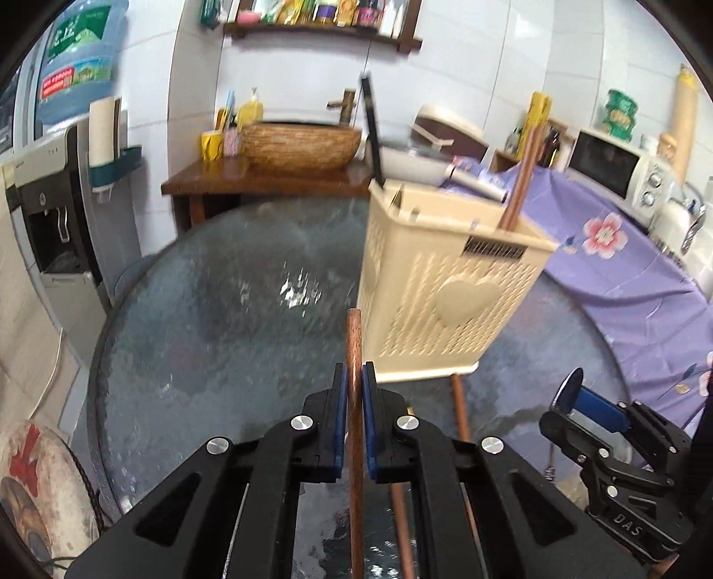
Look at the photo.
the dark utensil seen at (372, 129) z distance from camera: 157 millimeters
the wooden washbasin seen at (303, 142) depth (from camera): 625 millimeters
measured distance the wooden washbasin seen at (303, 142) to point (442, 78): 767 millimeters
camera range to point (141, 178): 599 millimeters
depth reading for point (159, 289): 282 millimeters
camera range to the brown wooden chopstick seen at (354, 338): 131 millimeters
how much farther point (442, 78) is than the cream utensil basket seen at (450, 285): 667 millimeters
